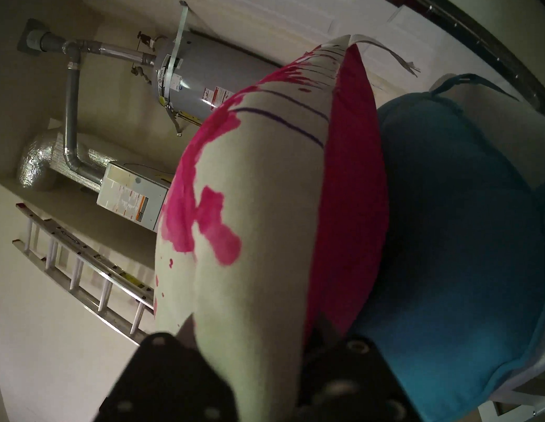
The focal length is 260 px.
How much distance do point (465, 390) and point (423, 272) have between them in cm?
7.7

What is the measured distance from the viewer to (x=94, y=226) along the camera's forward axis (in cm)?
196.6

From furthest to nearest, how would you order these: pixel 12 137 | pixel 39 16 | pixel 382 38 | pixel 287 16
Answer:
pixel 12 137 → pixel 39 16 → pixel 287 16 → pixel 382 38

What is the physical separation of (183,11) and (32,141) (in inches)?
75.07

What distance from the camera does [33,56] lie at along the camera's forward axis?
164.9cm

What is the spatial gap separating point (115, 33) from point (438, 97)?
299.8cm

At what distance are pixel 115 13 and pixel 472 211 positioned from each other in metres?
2.990

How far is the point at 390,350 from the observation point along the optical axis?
0.513 ft

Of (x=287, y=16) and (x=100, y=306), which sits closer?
(x=287, y=16)

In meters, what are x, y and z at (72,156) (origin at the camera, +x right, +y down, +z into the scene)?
(-1.569, -0.445, 1.784)

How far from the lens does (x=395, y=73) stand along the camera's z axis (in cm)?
133.5

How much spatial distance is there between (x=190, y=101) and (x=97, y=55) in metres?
1.389

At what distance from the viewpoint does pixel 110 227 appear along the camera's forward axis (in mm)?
2071

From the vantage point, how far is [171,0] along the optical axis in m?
1.453

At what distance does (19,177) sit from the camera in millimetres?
1905

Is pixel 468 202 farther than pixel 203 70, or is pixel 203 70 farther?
pixel 203 70

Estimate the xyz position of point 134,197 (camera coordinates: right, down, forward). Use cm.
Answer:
(-100.6, -10.9, 176.8)

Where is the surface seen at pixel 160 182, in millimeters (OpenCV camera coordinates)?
(-822, -220, 1807)

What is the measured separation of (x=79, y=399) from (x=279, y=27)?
3.627 metres

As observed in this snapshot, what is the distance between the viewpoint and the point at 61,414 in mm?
2015

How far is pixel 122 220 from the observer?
226.0 cm

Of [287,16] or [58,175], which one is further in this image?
[58,175]

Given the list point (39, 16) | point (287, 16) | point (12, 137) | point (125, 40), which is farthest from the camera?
point (125, 40)
